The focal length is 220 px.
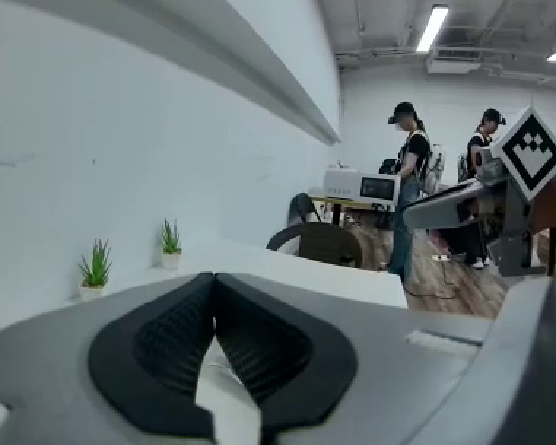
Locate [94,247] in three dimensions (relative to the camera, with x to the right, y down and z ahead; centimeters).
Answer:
(-34.4, 6.8, 33.8)

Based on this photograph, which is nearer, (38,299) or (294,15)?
(38,299)

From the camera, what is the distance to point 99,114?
0.306 m

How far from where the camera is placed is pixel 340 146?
454.3 cm

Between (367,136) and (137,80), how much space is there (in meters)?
4.764

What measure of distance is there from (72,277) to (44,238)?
0.107 meters

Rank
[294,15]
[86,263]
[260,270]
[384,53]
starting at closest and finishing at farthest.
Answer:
[86,263] → [260,270] → [294,15] → [384,53]

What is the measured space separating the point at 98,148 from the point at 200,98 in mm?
383

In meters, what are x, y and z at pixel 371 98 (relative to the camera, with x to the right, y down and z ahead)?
(2.067, -2.410, 4.149)

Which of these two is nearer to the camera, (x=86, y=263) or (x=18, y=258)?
(x=18, y=258)

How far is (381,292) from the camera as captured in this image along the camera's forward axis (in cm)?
57.4

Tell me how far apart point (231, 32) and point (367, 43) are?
4.189m

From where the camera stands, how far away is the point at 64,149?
0.260 meters

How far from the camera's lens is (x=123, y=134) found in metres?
0.372

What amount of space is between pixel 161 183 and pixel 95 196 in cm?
18.7

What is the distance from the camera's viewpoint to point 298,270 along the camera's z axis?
0.658m

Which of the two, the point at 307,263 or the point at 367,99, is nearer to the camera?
the point at 307,263

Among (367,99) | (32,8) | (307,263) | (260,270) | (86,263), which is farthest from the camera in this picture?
(367,99)

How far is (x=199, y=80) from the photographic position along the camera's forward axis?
56.0cm

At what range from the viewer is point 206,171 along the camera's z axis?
2.262 ft

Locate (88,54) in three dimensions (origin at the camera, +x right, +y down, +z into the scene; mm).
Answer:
(-352, -315, 236)

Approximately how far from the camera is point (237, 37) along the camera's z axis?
0.567 metres

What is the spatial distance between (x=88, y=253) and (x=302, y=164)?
6.092ft
